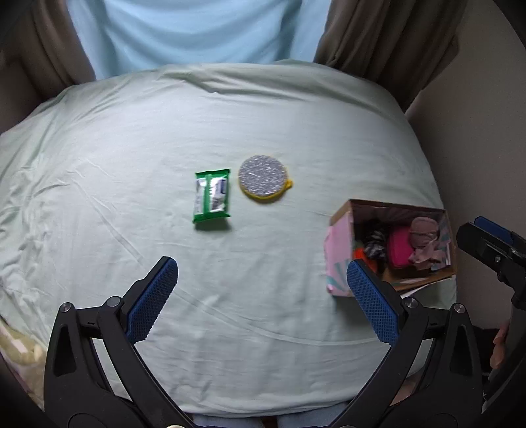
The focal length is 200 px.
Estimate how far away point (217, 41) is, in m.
0.67
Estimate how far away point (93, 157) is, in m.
0.40
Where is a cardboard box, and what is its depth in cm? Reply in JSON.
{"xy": [342, 244], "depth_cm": 32.1}
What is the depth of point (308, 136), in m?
0.49
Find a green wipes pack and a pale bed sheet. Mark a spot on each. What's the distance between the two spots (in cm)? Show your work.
Green wipes pack: pixel (211, 196), depth ≈ 37.2 cm
Pale bed sheet: pixel (99, 198), depth ≈ 35.9 cm
Difference across the image ≈ 28.6 cm
Depth difference = 37.2 − 35.9 = 1.3 cm
Distance = √(difference across the image² + depth difference²) = √(28.6² + 1.3²) = 28.6 cm
